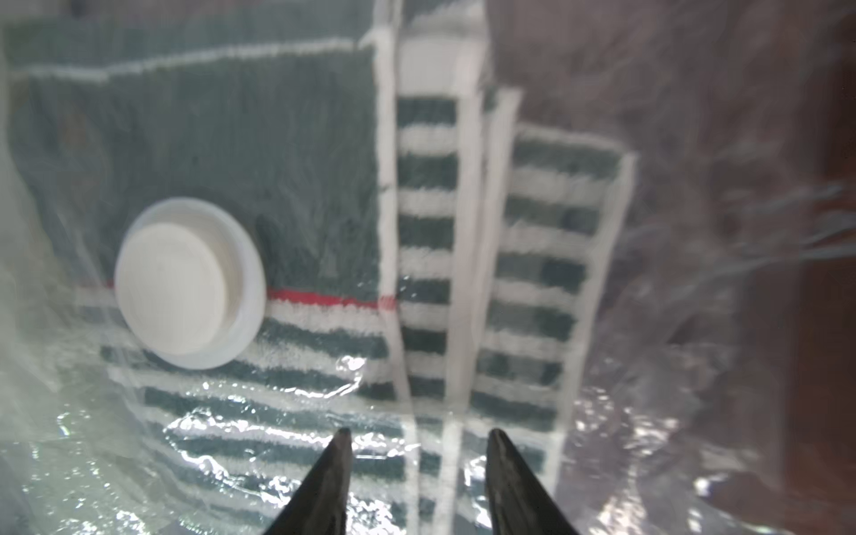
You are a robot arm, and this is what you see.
### How far in front of the tool tip does the towel near (239,108) sit along the approach axis, ignoring sideways offset? Measure in cm. Leave out the unit.
3.2

### How far to the side of the end effector does the towel near (239,108) lie? Measure in cm.
left: 5.2

### Teleop check: in the wrist view, should I jog up or down to line up with the towel near (239,108), and how far? Measure in cm.
up: 8.8

